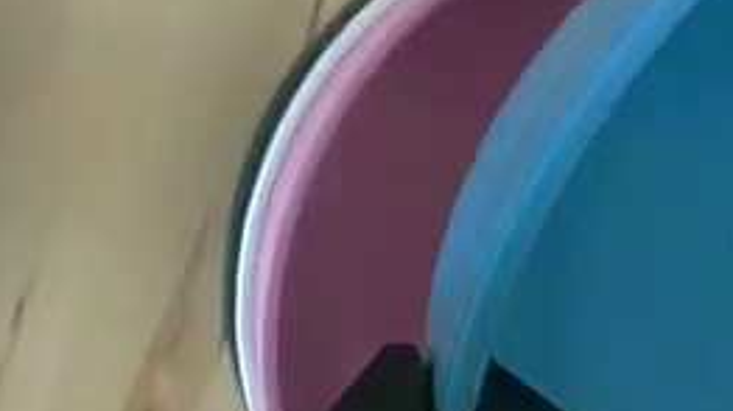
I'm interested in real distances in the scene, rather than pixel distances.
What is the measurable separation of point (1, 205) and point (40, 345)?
0.129ft

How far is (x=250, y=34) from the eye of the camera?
0.243 meters

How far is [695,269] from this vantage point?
0.428 ft

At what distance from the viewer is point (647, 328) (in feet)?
0.430

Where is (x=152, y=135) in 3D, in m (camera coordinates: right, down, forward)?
(-0.057, -0.018, 0.240)

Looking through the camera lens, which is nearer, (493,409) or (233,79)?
(493,409)

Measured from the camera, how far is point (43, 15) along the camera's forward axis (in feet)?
0.747

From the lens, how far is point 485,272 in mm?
88

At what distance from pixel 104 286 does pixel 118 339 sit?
16 millimetres

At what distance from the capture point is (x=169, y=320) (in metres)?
0.250

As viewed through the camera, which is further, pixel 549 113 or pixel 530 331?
pixel 530 331

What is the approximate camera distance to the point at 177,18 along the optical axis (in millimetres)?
237

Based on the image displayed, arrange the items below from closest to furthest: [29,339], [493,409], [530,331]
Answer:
[493,409] < [530,331] < [29,339]

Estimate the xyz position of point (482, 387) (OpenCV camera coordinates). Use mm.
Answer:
(12, 18, 91)

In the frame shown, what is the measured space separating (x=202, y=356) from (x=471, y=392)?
0.178 m

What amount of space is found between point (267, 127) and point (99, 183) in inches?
1.85

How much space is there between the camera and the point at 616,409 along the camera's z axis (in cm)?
13.2
